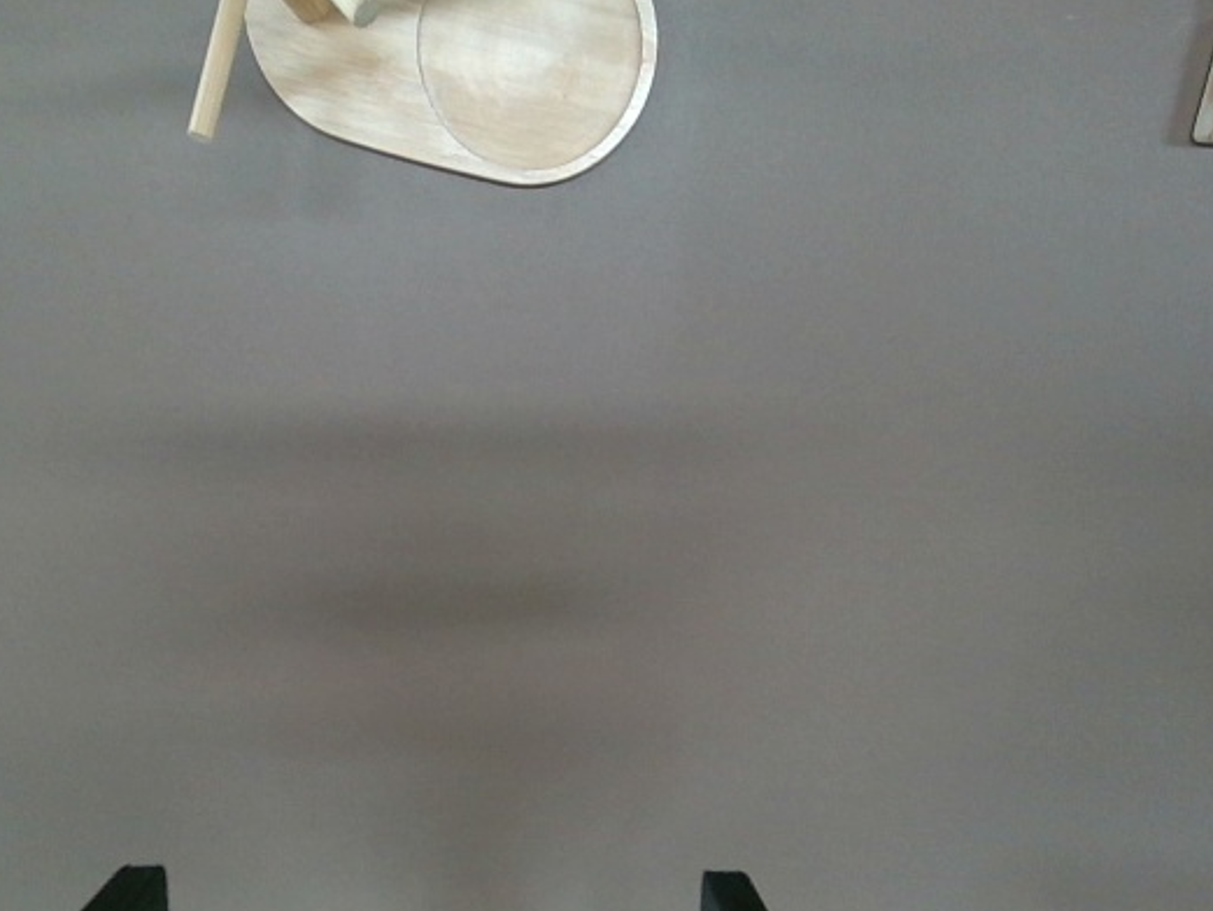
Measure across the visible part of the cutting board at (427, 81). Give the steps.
Real size: about 20.4 cm
Edges: (268, 81), (650, 81)
Size in pixels = 650 - 268 = 382 px
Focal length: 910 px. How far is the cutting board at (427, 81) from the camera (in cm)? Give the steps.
Distance = focal length * real size / size in pixels = 910 * 20.4 / 382 = 48.6 cm
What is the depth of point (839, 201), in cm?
51.2
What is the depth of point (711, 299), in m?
0.528
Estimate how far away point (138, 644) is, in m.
0.590
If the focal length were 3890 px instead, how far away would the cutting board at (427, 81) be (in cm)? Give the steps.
Distance = focal length * real size / size in pixels = 3890 * 20.4 / 382 = 207.7 cm
